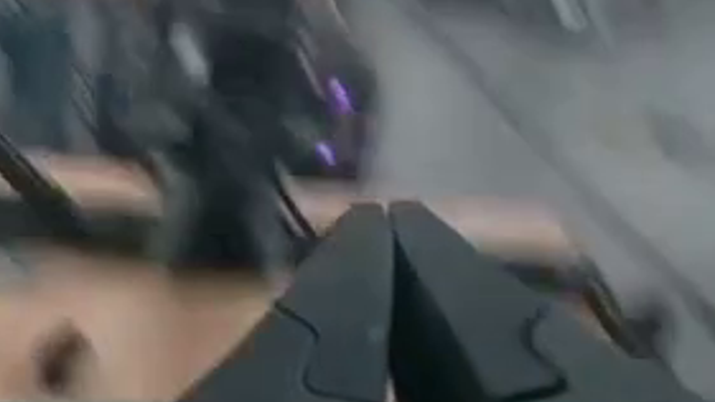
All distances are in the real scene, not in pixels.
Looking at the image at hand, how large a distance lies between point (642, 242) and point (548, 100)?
1141 mm

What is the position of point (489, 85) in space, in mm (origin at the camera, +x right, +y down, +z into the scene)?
(569, -510, 3627)

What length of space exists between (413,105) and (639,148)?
1053 millimetres

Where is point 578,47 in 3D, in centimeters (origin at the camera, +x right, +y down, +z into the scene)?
(99.9, -70.6, 379.7)

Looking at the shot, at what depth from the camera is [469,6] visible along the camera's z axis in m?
3.618

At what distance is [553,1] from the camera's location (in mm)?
3676

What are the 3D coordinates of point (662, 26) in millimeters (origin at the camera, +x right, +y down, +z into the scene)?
(1351, -782, 3728)

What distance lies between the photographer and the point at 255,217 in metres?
0.757

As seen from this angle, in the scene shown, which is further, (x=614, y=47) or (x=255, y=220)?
(x=614, y=47)

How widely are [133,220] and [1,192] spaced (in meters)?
0.128

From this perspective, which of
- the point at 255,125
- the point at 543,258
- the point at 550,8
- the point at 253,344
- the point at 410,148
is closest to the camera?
the point at 253,344

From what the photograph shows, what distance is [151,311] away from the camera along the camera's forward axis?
0.665 metres

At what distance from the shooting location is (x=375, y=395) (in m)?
0.064

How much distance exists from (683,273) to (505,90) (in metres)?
1.271

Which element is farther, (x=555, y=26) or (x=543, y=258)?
(x=555, y=26)

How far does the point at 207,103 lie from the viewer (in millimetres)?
578

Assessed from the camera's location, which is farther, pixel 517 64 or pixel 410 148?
pixel 517 64

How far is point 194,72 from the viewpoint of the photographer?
0.578m

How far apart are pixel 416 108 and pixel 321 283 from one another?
321.3 cm

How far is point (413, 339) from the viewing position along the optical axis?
0.086 metres

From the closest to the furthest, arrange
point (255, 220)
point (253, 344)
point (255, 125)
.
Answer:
point (253, 344) → point (255, 125) → point (255, 220)

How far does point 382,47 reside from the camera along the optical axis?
3492 mm

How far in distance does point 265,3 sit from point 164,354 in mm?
271
